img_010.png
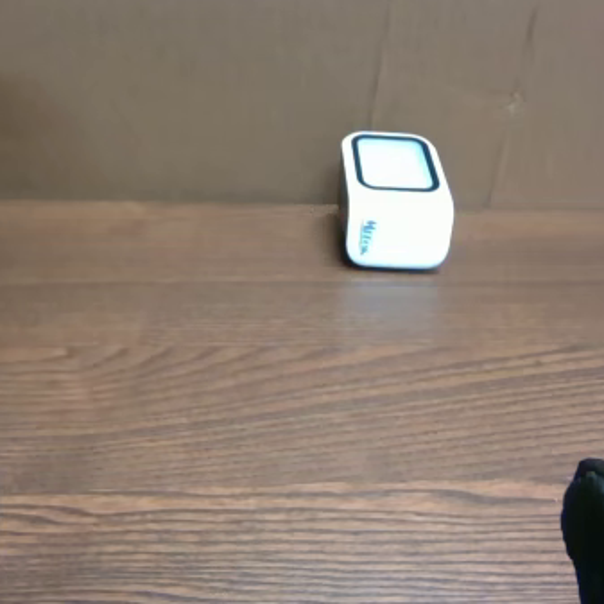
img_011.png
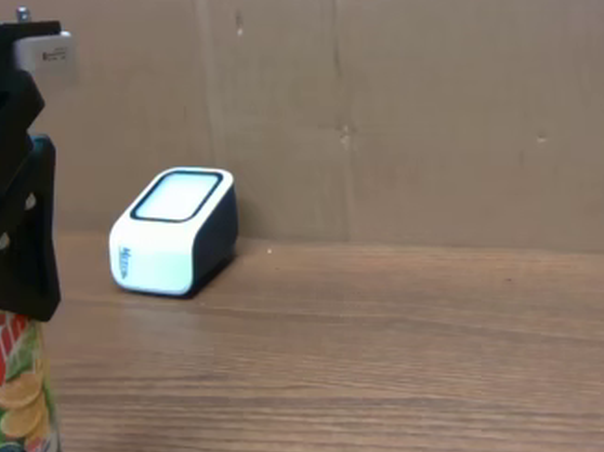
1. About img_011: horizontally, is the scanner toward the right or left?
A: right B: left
B: left
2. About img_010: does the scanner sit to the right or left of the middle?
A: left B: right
B: right
